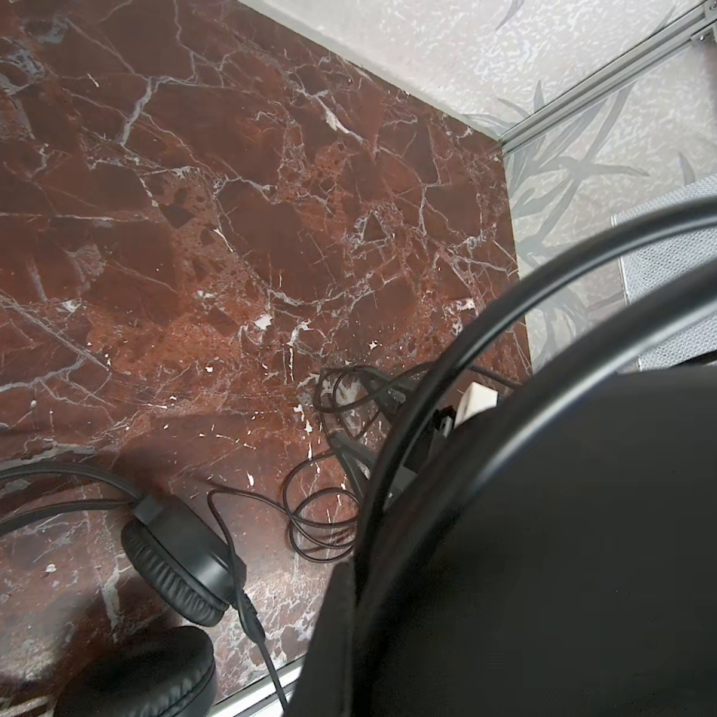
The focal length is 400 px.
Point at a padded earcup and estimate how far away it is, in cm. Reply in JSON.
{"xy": [152, 680], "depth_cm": 27.3}
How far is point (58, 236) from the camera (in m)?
0.343
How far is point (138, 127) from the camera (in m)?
0.396
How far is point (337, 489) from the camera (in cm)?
47.7
